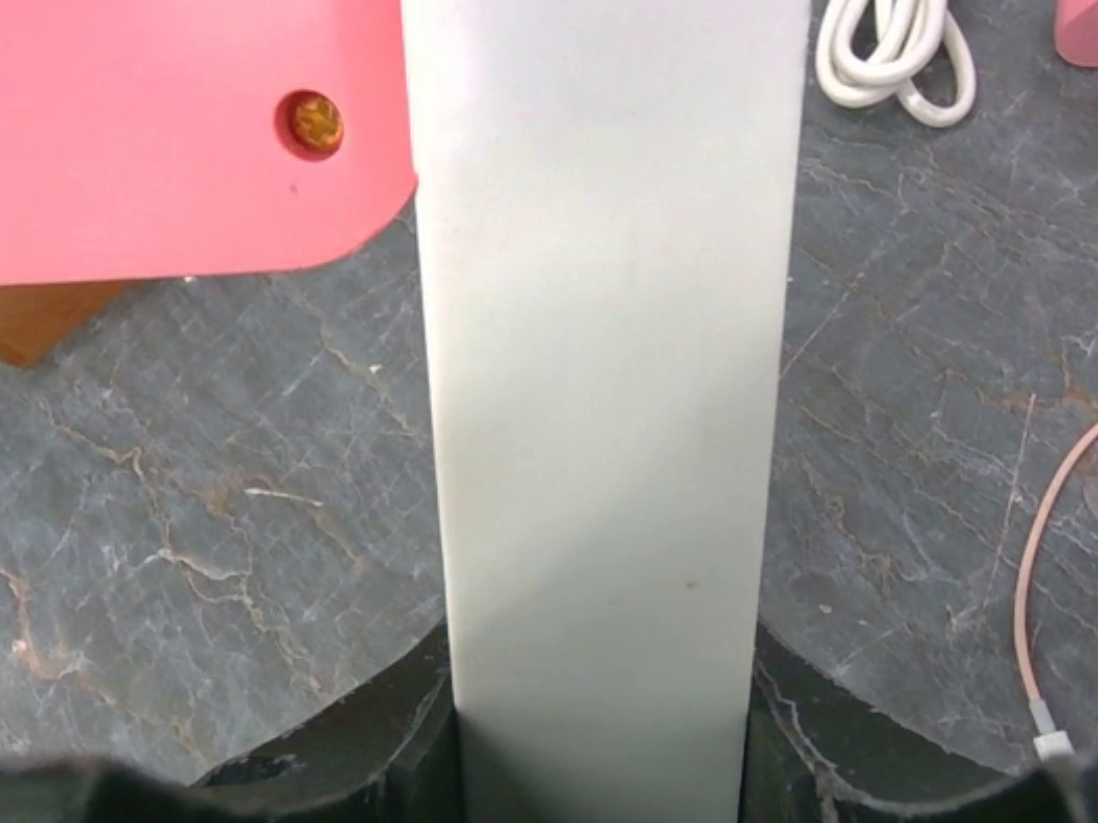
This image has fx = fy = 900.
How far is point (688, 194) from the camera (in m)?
0.074
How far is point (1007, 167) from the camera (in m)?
0.317
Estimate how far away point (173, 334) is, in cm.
37.2
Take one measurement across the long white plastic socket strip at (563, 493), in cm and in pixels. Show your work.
Physical span: about 3.0 cm
Opposite edges: (440, 493), (765, 493)
Span in pixels = 765 - 440 = 325 px
